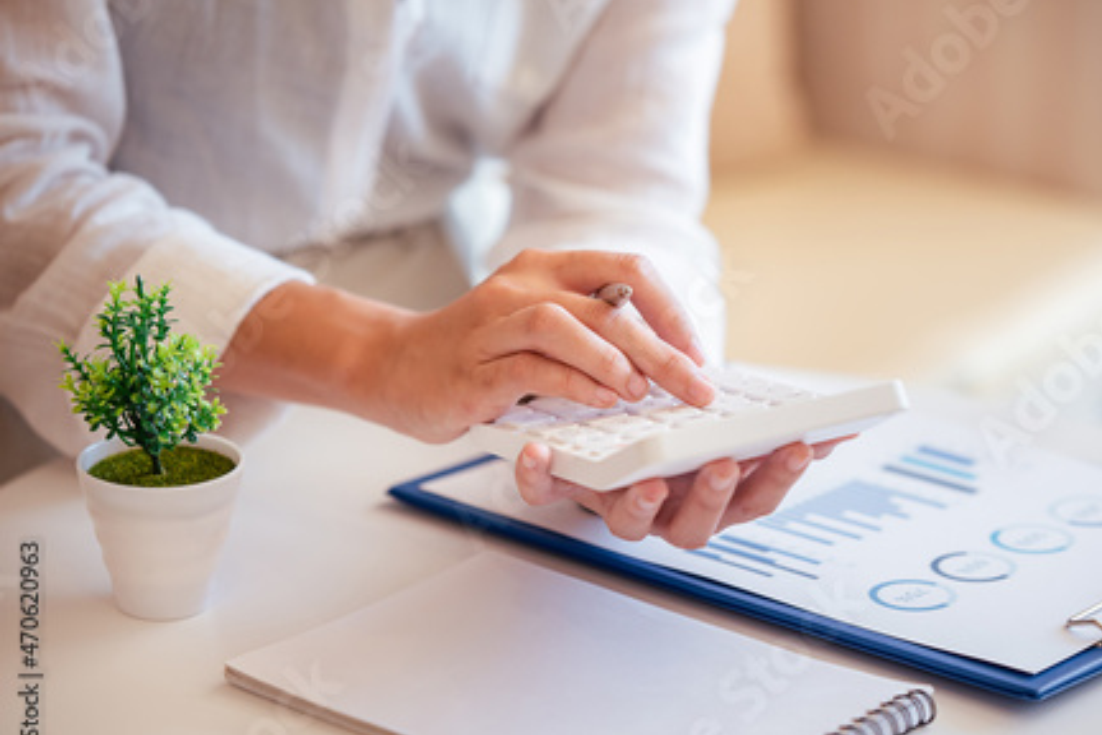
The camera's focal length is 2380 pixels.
Figure out the length of the white ceramic pot. Answer in cm.
7.7
The white calculator or the potted plant at x=154, y=455 bigger?
white calculator
How much distance separates the camera from the white ceramic pot, in cm?
97.9
Tell me if the potted plant at x=154, y=455 is wider than 9 centimetres. (yes/no)
No.
Camera-to-potted plant at x=154, y=455 range, in cm?
97.2
Estimate, in the real 3D scene, the distance from the potted plant at x=154, y=455 to the white ceramic pot at x=159, y=534. Answer in cm.
3.3
